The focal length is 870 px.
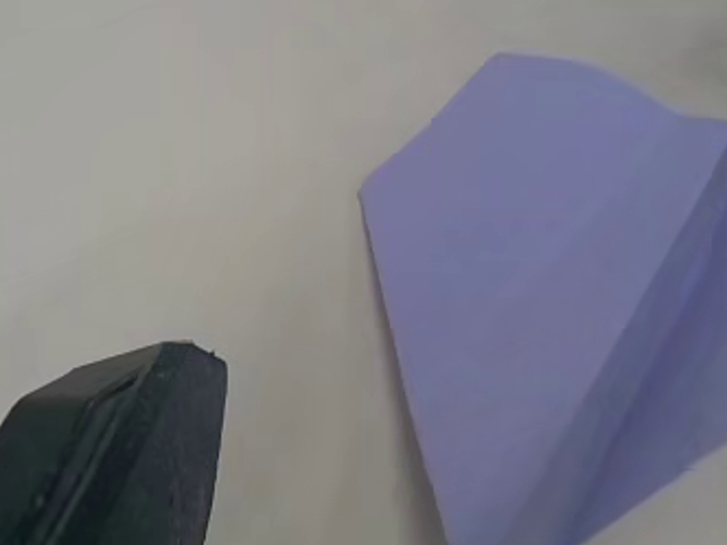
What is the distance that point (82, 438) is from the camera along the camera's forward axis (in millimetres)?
70

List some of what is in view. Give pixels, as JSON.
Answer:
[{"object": "paper airplane", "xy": [587, 316]}]

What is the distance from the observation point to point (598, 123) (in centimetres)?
24.1

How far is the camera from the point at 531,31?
26.6cm

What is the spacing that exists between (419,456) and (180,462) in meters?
0.11

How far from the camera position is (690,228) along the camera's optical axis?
22.1 centimetres

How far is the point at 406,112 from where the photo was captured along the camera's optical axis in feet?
0.78

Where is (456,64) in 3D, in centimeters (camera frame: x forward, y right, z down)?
(25.2, 2.8, -6.1)

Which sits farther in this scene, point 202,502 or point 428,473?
point 428,473

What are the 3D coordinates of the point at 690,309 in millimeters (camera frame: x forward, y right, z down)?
(208, 81, 9)

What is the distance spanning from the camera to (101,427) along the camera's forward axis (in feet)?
0.24

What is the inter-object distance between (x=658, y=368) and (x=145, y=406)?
0.491 ft

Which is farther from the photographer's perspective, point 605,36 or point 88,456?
point 605,36

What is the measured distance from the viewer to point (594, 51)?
10.40 inches

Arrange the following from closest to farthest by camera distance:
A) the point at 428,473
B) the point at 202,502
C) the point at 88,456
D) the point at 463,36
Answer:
the point at 88,456
the point at 202,502
the point at 428,473
the point at 463,36

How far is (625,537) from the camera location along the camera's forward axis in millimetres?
178

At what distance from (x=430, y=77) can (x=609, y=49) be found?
0.06 metres

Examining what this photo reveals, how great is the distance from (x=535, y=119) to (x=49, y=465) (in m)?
0.20
